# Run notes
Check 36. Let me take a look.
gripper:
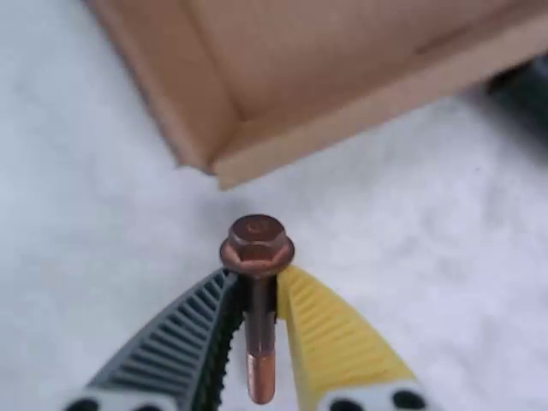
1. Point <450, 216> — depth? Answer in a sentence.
The distance from the camera to point <450, 216> comes out to 14.0 cm.
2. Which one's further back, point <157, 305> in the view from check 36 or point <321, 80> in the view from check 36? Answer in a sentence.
Looking at point <157, 305> in the view from check 36 and point <321, 80> in the view from check 36, the one further back is point <157, 305> in the view from check 36.
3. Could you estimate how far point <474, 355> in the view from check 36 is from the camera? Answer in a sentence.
Point <474, 355> in the view from check 36 has a depth from the camera of 15.9 cm.
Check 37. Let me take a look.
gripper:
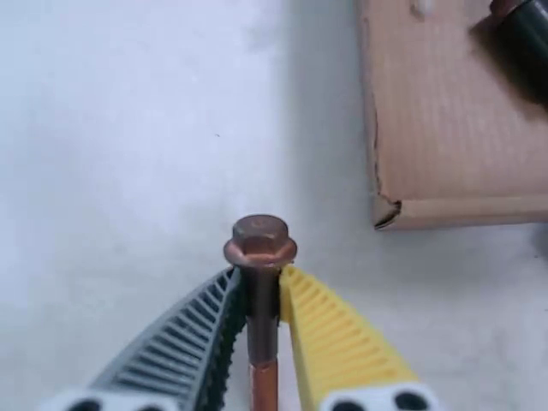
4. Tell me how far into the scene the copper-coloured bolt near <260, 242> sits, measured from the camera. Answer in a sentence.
Measured from the camera, the copper-coloured bolt near <260, 242> is 12.1 cm away.
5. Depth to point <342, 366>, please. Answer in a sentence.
The distance between the lens and point <342, 366> is 8.5 cm.
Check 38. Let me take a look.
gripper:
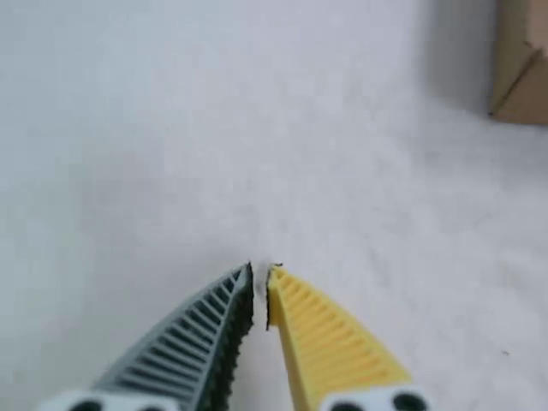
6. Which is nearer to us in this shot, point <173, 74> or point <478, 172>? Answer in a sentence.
Comparing how far point <173, 74> and point <478, 172> are from the camera, the nearer is point <478, 172>.
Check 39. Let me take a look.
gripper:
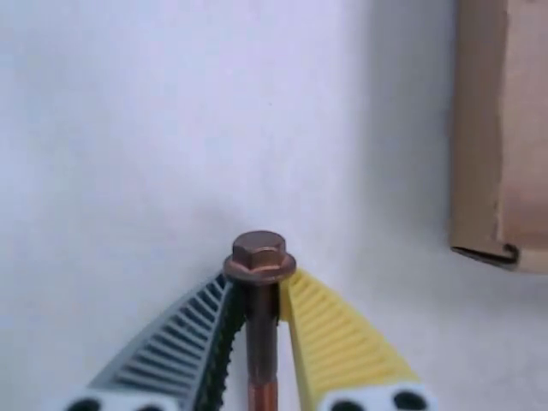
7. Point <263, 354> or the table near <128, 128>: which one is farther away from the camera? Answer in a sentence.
Checking point <263, 354> against the table near <128, 128>, the farther from the camera turns out to be the table near <128, 128>.
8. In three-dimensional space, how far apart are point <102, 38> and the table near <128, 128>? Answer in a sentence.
distance from point <102, 38> to the table near <128, 128> is roughly 4.2 cm
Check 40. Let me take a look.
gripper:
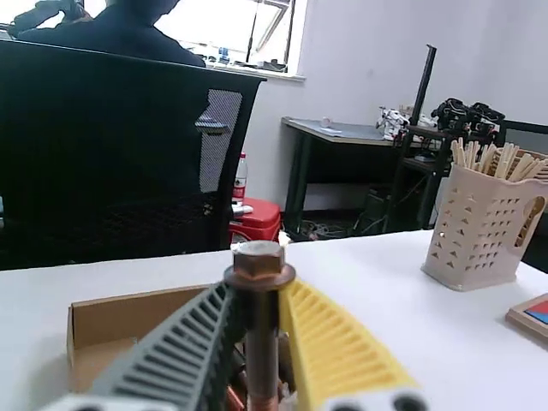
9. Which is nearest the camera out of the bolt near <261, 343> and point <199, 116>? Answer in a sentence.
Of the bolt near <261, 343> and point <199, 116>, the camera is closer to the bolt near <261, 343>.
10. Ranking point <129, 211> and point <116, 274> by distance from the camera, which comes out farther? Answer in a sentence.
Comparing how far point <129, 211> and point <116, 274> are from the camera, the farther is point <129, 211>.
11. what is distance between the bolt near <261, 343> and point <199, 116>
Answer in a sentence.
The real-world distance between the bolt near <261, 343> and point <199, 116> is approximately 67.2 cm.
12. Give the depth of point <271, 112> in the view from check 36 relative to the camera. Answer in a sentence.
The camera sees point <271, 112> in the view from check 36 at a depth of 13.9 cm.
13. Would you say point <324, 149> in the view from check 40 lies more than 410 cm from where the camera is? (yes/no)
no
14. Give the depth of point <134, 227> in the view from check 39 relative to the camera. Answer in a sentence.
The distance from the camera to point <134, 227> in the view from check 39 comes out to 16.2 cm.
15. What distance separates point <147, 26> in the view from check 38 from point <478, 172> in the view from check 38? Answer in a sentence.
The Euclidean distance from point <147, 26> in the view from check 38 to point <478, 172> in the view from check 38 measures 19.4 cm.
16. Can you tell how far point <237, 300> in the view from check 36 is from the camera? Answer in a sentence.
Point <237, 300> in the view from check 36 lies at roughly 11.6 cm from the camera.
